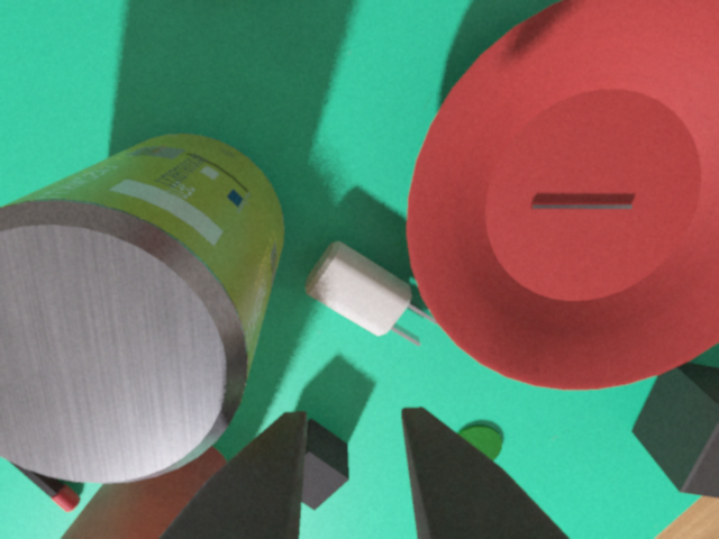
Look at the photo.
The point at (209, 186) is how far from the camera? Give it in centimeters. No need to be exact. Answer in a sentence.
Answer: The point at (209, 186) has a depth from the camera of 15 centimetres.
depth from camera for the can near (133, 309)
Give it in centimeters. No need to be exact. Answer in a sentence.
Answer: Along the camera's viewing axis, the can near (133, 309) is 12 centimetres out.
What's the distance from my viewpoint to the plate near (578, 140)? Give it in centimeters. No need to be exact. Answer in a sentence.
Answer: The camera's distance to the plate near (578, 140) comes out to 21 centimetres.
